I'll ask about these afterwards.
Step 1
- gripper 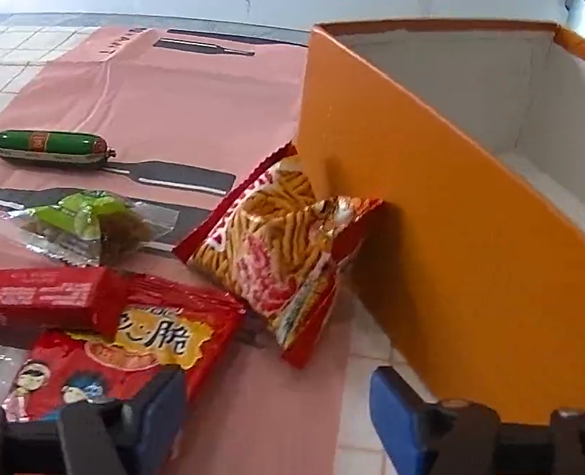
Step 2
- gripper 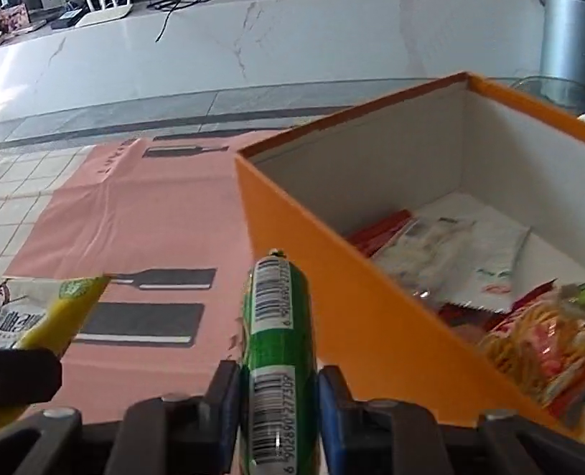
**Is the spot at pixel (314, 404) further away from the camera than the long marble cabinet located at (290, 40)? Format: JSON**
{"value": false}

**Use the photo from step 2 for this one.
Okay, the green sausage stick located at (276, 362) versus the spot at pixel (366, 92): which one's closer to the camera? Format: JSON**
{"value": "green sausage stick located at (276, 362)"}

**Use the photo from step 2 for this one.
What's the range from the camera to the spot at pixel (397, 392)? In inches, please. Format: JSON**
{"value_in": 10.0}

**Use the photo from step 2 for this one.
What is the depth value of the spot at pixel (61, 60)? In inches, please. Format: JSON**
{"value_in": 67.3}

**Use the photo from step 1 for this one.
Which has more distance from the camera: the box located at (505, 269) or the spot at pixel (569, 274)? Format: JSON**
{"value": "box located at (505, 269)"}

